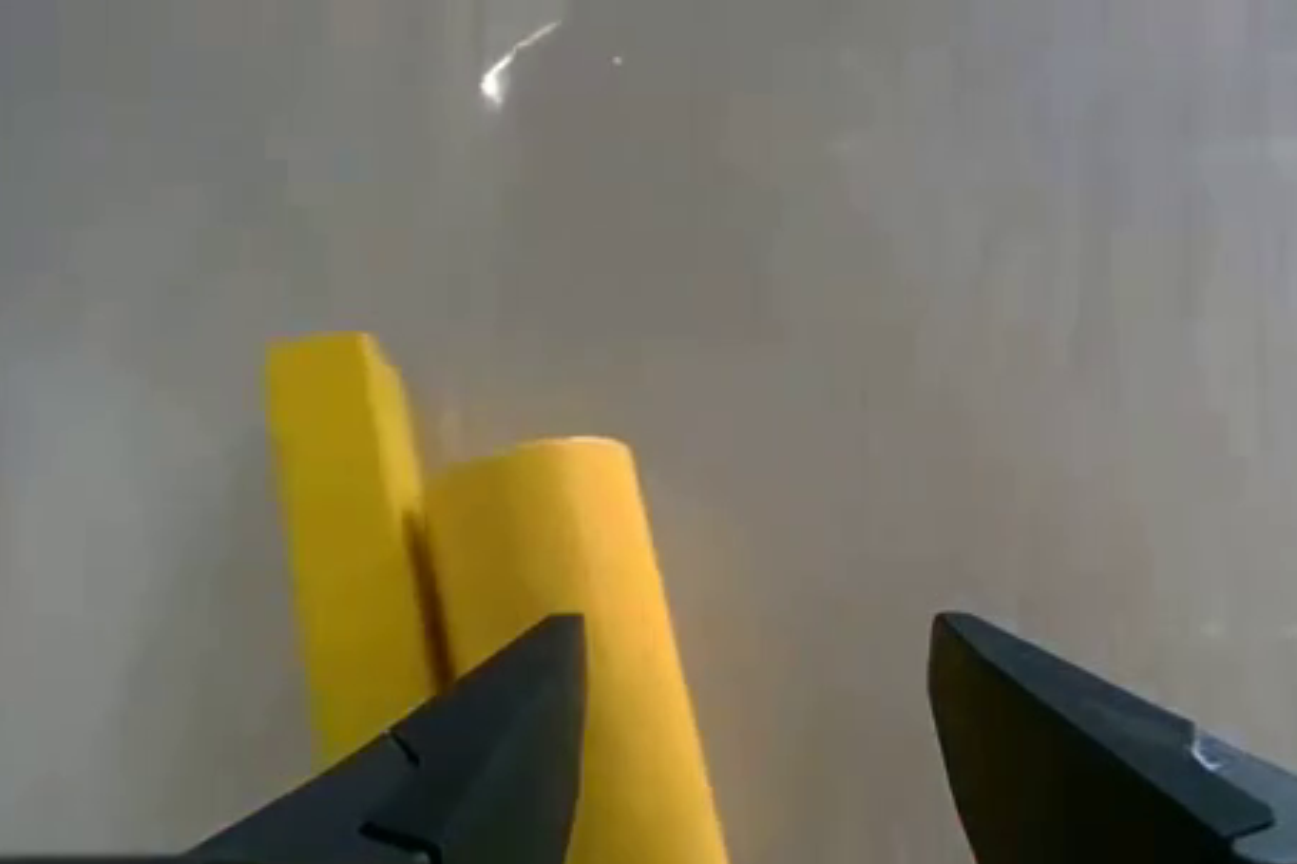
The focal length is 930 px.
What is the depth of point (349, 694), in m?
0.113
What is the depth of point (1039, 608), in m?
0.143
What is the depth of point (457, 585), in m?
0.115
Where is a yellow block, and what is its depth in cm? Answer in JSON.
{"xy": [340, 432], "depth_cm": 12.0}
